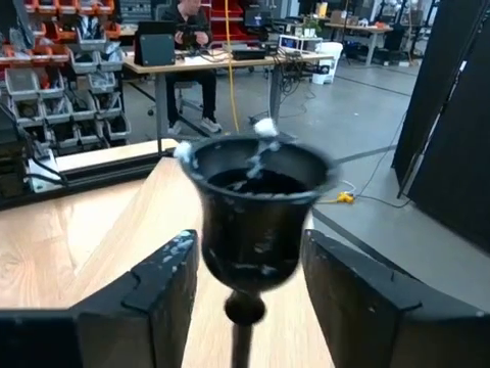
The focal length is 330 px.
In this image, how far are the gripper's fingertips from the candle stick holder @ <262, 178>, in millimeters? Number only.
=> 22
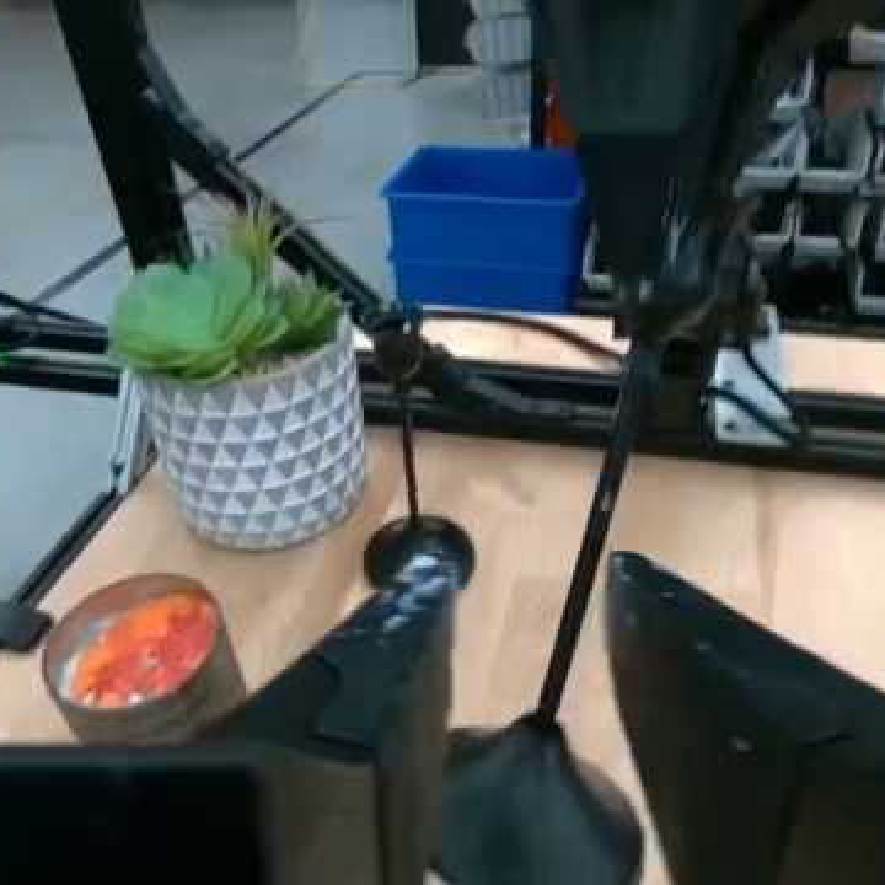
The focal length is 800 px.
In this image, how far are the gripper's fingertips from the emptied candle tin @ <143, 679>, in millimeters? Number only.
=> 266
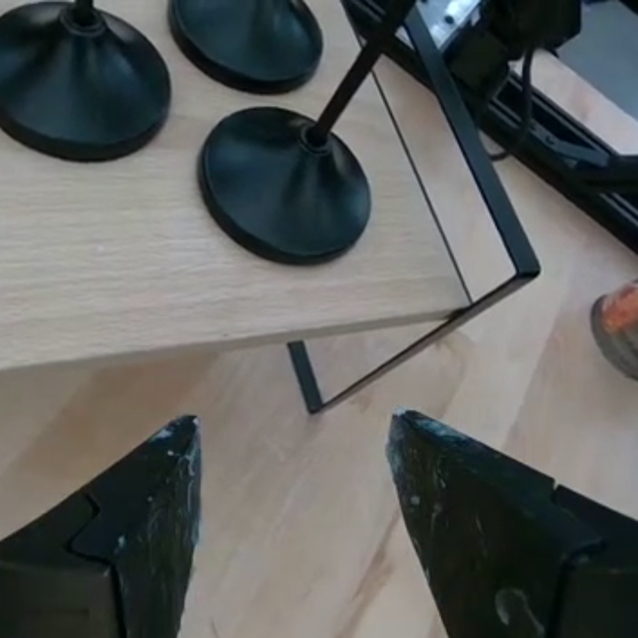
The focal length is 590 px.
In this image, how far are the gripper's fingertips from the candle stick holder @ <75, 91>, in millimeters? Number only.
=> 151
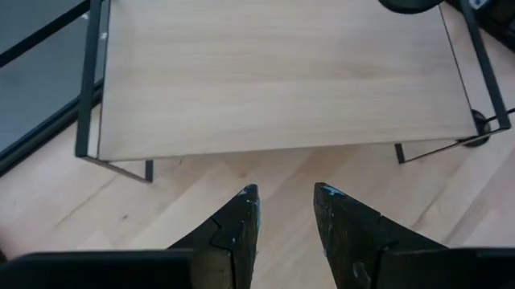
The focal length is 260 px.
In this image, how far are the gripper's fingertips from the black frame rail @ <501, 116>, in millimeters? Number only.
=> 277
